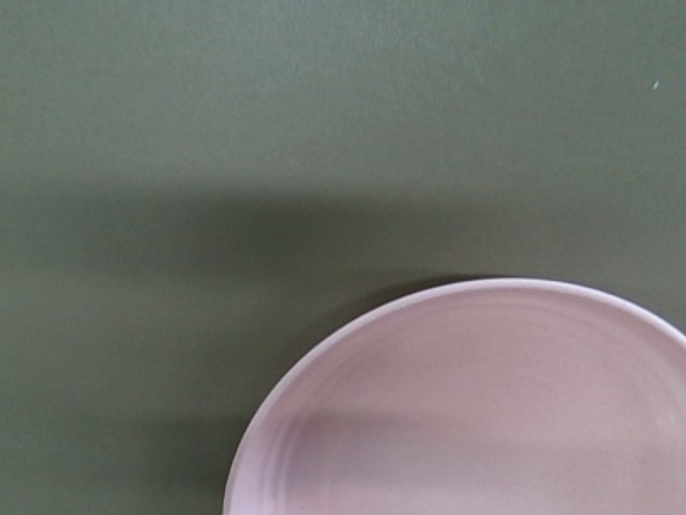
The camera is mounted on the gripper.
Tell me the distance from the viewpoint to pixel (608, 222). 24.2cm
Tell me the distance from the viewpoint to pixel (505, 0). 22.4cm
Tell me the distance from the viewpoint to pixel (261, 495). 24.8cm
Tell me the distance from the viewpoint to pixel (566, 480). 26.1cm
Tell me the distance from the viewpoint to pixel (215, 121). 22.8cm
